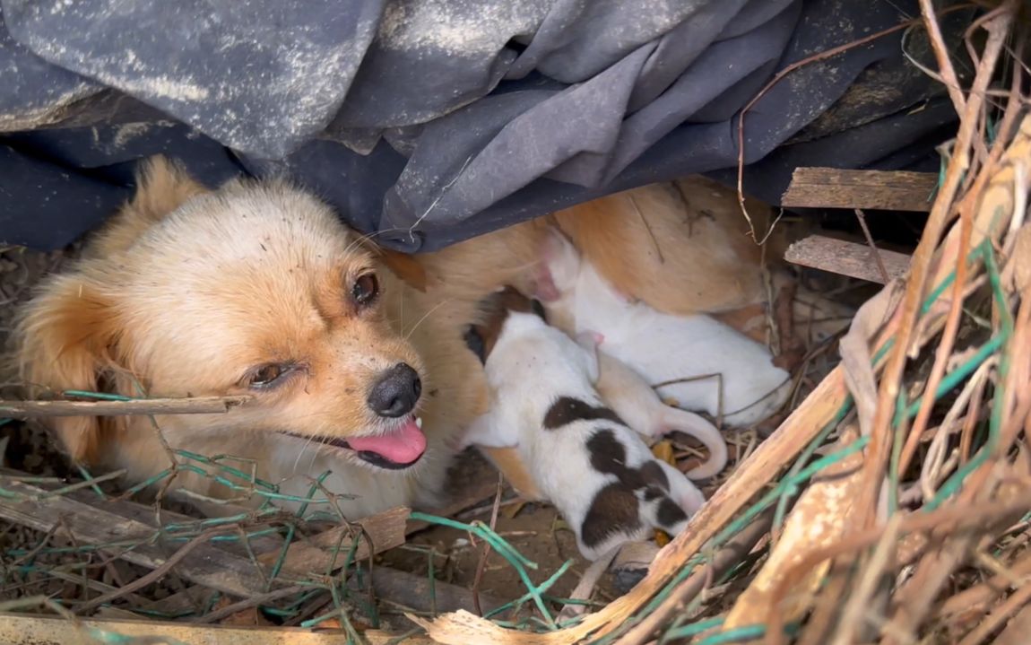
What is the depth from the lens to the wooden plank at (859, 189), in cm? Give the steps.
Edges: (787, 186), (935, 191)
True span parallel to the image plane ≈ 4.7 cm
Span in pixels = √((935 - 787)² + (191 - 186)²) = 148 px
Focal length ≈ 1450 px
Distance = focal length · true span / span in pixels = 1450 · 4.7 / 148 = 46.0 cm
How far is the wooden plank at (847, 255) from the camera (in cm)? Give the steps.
Edges: (789, 245), (906, 271)
True span parallel to the image plane ≈ 3.7 cm
Span in pixels = √((906 - 789)² + (271 - 245)²) = 120 px
Distance = focal length · true span / span in pixels = 1450 · 3.7 / 120 = 44.7 cm
